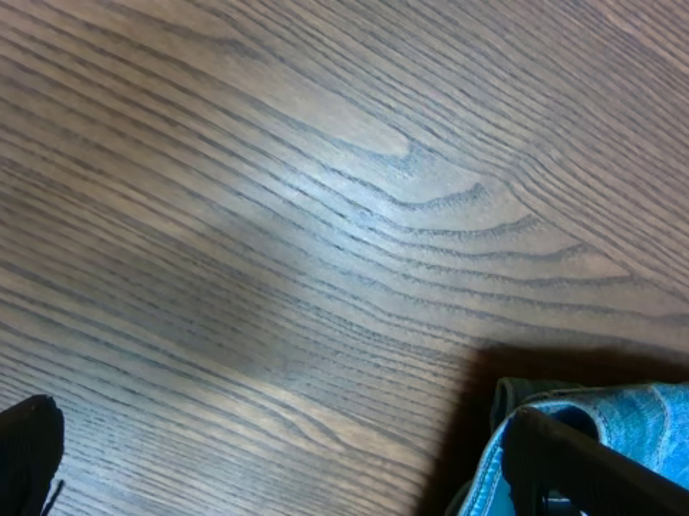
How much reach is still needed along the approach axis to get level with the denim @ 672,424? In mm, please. 76 millimeters
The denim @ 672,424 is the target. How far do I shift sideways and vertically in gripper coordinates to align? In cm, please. right by 16.7 centimeters; down by 7.9 centimeters
